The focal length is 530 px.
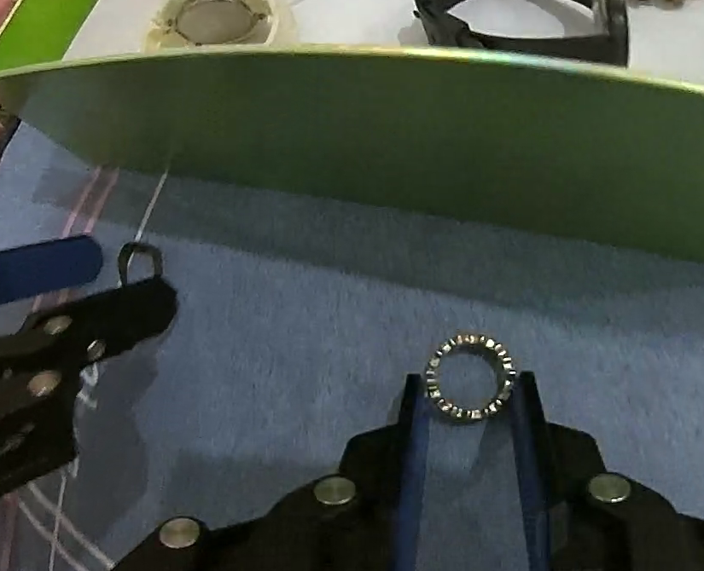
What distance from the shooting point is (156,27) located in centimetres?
18.0

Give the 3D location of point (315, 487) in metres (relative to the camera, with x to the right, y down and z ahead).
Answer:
(-0.007, 0.034, 0.085)

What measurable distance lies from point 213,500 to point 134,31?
0.21m

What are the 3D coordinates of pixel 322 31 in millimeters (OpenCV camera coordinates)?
(-15, -98, 188)

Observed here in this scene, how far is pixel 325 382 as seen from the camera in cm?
15.0

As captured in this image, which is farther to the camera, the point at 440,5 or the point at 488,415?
the point at 440,5

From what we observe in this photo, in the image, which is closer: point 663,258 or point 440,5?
point 663,258

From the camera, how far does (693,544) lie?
0.207 feet

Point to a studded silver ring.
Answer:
(470, 388)

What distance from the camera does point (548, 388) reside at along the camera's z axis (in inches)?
5.03

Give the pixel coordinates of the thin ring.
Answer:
[140,261]

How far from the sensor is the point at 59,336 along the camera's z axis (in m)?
0.12

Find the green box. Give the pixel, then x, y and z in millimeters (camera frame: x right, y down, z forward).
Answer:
[466, 146], at (23, -29, 106)

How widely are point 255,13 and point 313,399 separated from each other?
5.61 inches

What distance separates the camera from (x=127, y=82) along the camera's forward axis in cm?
12.2

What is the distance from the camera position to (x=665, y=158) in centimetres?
8.3

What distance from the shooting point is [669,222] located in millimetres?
107

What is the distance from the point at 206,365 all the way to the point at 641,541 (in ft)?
0.45

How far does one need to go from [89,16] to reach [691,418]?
272 mm

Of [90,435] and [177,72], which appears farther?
[90,435]
